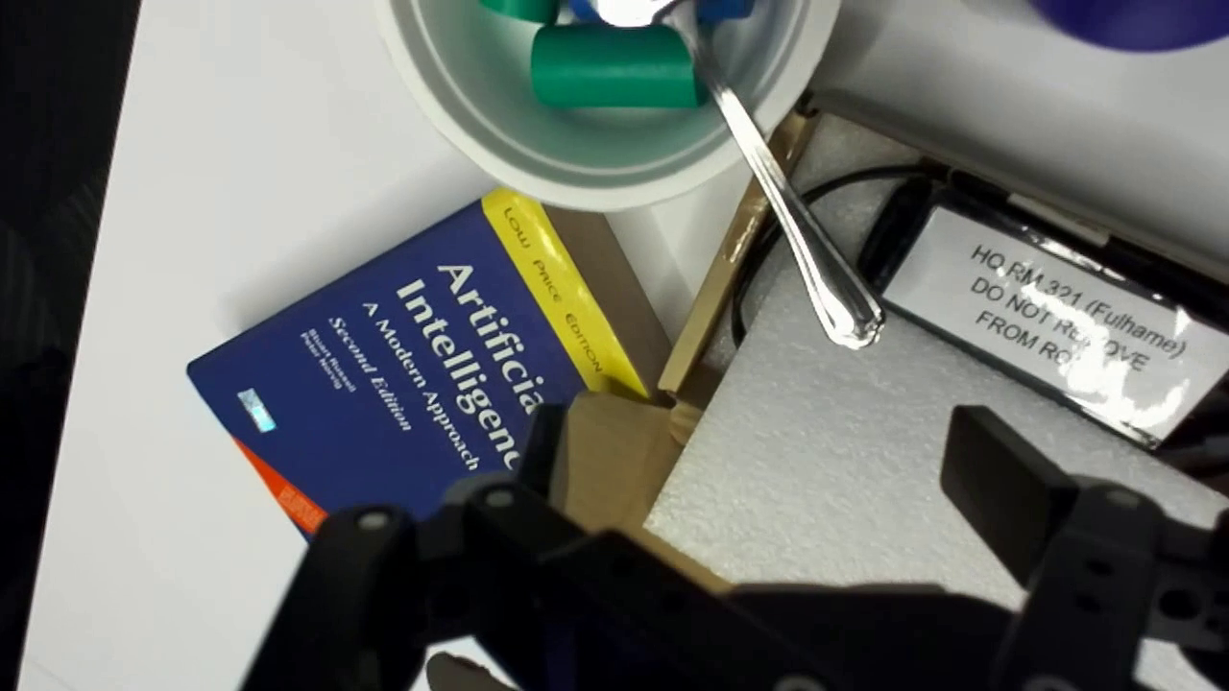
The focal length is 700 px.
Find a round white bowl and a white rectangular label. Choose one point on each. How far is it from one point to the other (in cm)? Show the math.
Round white bowl: at (612, 159), depth ≈ 24.5 cm
White rectangular label: at (1013, 294), depth ≈ 23.7 cm
Offset in the image plane ≈ 14.3 cm
Depth offset = 24.5 − 23.7 = 0.8 cm
Total distance = √(offset in the image plane² + depth offset²) = √(14.3² + 0.8²) = 14.3 cm
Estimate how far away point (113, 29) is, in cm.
131.5
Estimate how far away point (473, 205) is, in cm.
27.7
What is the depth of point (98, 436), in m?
0.509
